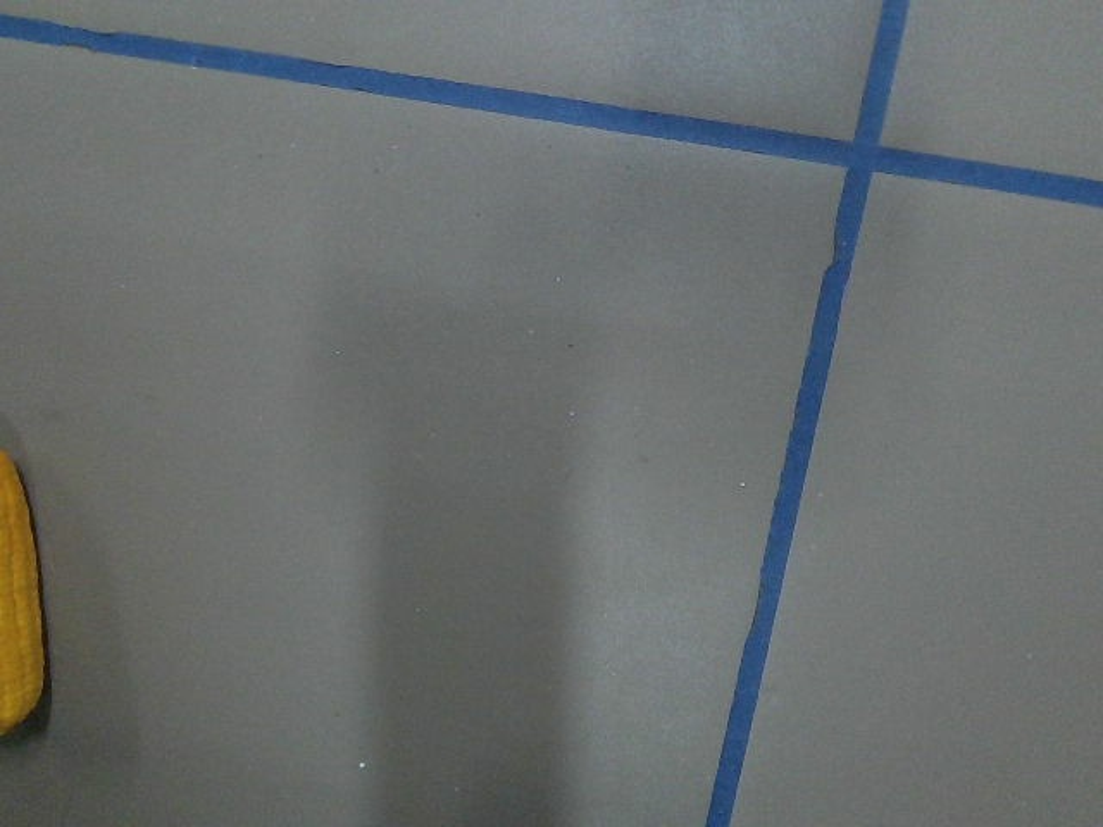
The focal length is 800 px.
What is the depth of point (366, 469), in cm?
35.4
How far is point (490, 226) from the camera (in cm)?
33.9
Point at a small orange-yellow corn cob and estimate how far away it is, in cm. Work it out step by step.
Location: (21, 612)
Endpoints: (22, 491), (22, 721)
Span in pixels = 721 - 491 = 230 px
Physical span ≈ 10.4 cm
Distance = focal length * physical span / span in pixels = 800 * 10.4 / 230 = 36.2 cm
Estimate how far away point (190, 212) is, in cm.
35.2
